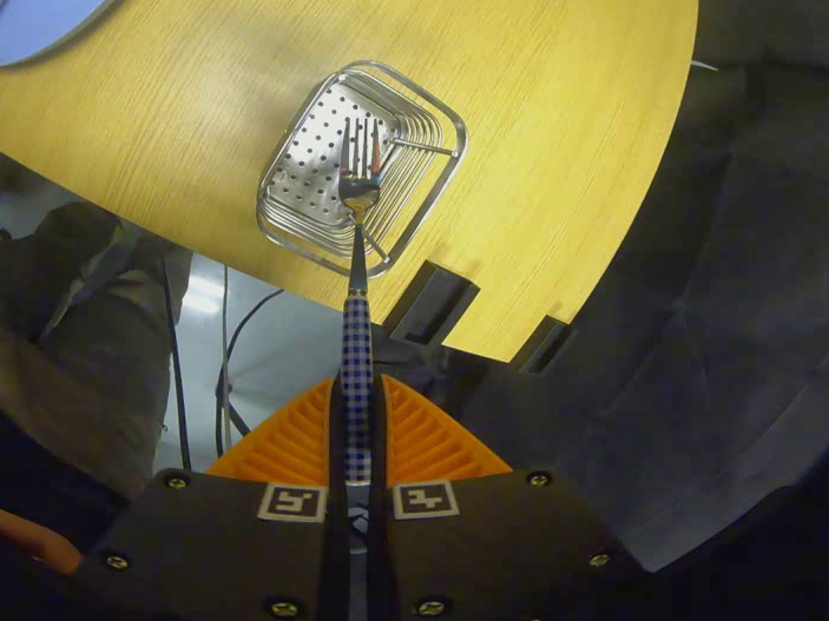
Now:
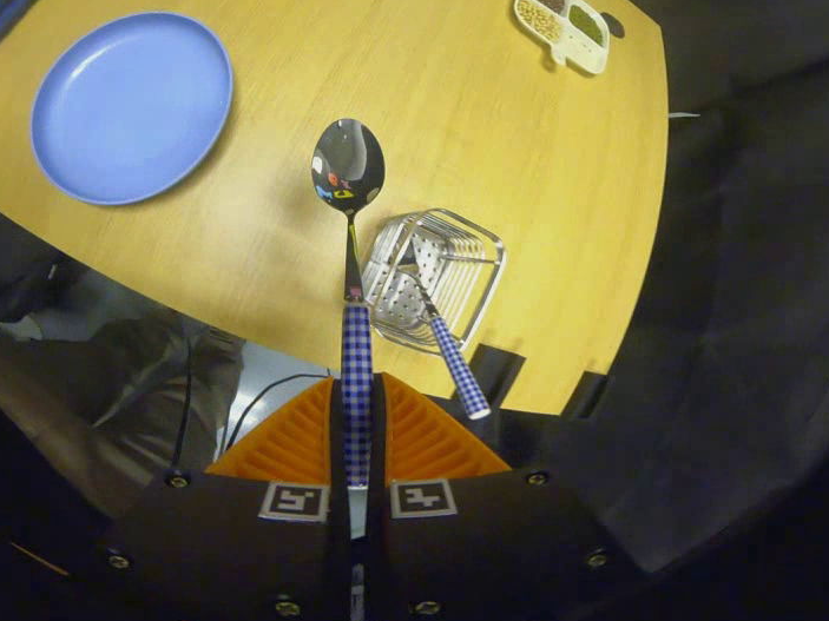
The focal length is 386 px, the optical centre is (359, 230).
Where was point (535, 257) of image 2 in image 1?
[509, 166]
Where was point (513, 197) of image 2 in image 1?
[494, 88]
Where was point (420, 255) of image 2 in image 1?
[361, 133]
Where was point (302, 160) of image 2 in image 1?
[224, 10]
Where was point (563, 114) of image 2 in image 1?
[572, 11]
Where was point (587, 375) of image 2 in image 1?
[548, 321]
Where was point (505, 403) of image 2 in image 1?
[449, 339]
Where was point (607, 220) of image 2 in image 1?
[604, 143]
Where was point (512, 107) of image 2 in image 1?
out of view
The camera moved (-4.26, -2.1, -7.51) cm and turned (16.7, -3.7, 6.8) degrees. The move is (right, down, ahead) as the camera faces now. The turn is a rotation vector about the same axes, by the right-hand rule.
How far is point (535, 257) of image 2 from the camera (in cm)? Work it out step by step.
In image 1: (509, 166)
Lens distortion: too large to triangulate
Depth ~ 38.0 cm
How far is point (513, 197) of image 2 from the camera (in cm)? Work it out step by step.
In image 1: (494, 88)
Lens distortion: too large to triangulate
Depth ~ 37.8 cm
